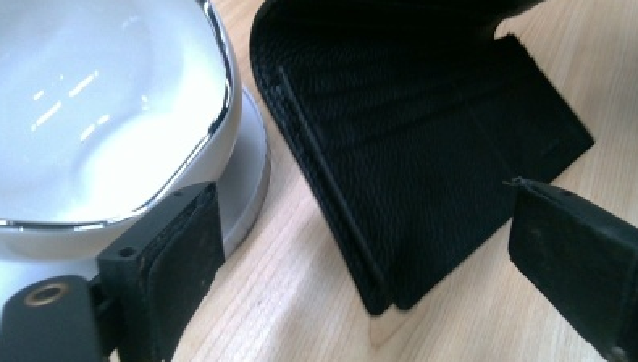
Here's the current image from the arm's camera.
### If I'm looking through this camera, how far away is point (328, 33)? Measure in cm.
14.2 centimeters

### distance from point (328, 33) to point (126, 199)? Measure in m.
0.134 meters

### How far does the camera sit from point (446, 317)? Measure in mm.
170 millimeters

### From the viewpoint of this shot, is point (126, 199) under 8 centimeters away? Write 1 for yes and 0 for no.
0

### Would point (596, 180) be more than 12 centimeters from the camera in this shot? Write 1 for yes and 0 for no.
1

